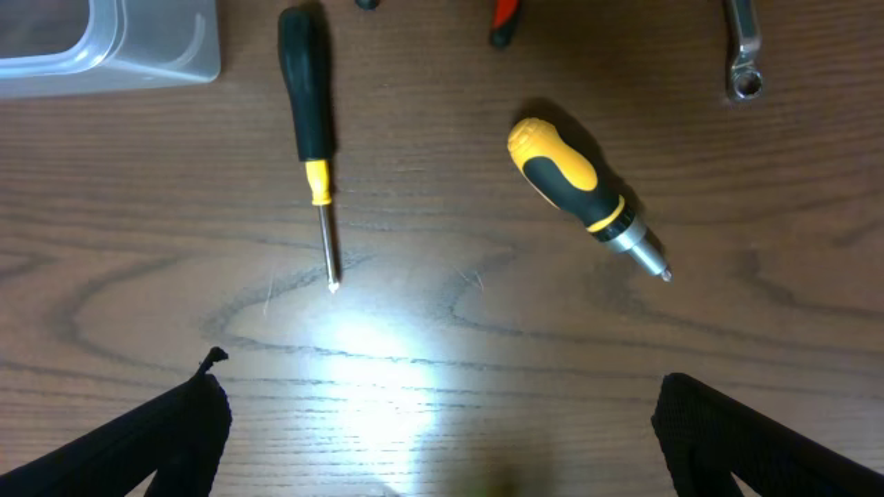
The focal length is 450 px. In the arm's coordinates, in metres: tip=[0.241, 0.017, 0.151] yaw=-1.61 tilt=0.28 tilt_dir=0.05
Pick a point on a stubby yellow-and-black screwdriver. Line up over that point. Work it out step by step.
Stubby yellow-and-black screwdriver: at (557, 170)
Spot straight below the gripper: (447, 265)
Gap right in the image: about 0.053 m
Gap up in the image: about 0.053 m
Image right, in the arm's axes = (cos(yaw), sin(yaw)) = (cos(-1.61), sin(-1.61)) = (-0.039, -0.999)
Image up, in the arm's axes = (-sin(yaw), cos(yaw)) = (0.999, -0.039)
Move = gap right * image right + gap up * image up = 0.053 * (-0.039, -0.999) + 0.053 * (0.999, -0.039) = (0.051, -0.055) m
Goal = tip + move = (0.241, 0.017) + (0.051, -0.055) = (0.292, -0.038) m
Length of the move = sqrt(0.051^2 + (-0.055)^2) = 0.075 m
Lined up to begin with (within 0.02 m)? 0.075 >= 0.02, so no
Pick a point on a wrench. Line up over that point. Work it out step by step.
Wrench: at (743, 75)
Spot straight below the gripper: (447, 265)
Gap right in the image: about 0.150 m
Gap up in the image: about 0.102 m
Image right, in the arm's axes = (cos(yaw), sin(yaw)) = (cos(-1.61), sin(-1.61)) = (-0.039, -0.999)
Image up, in the arm's axes = (-sin(yaw), cos(yaw)) = (0.999, -0.039)
Move = gap right * image right + gap up * image up = 0.150 * (-0.039, -0.999) + 0.102 * (0.999, -0.039) = (0.096, -0.154) m
Goal = tip + move = (0.241, 0.017) + (0.096, -0.154) = (0.337, -0.137) m
Length of the move = sqrt(0.096^2 + (-0.154)^2) = 0.181 m
Lined up to begin with (within 0.02 m)? 0.181 >= 0.02, so no
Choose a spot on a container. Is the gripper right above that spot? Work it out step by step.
Container: at (80, 46)
Spot straight below the gripper: (447, 265)
Gap right in the image: about -0.122 m
Gap up in the image: about 0.093 m
Image right, in the arm's axes = (cos(yaw), sin(yaw)) = (cos(-1.61), sin(-1.61)) = (-0.039, -0.999)
Image up, in the arm's axes = (-sin(yaw), cos(yaw)) = (0.999, -0.039)
Move = gap right * image right + gap up * image up = -0.122 * (-0.039, -0.999) + 0.093 * (0.999, -0.039) = (0.098, 0.118) m
Goal = tip + move = (0.241, 0.017) + (0.098, 0.118) = (0.339, 0.135) m
Length of the move = sqrt(0.098^2 + 0.118^2) = 0.153 m
Lined up (within 0.02 m)? 0.153 >= 0.02, so no
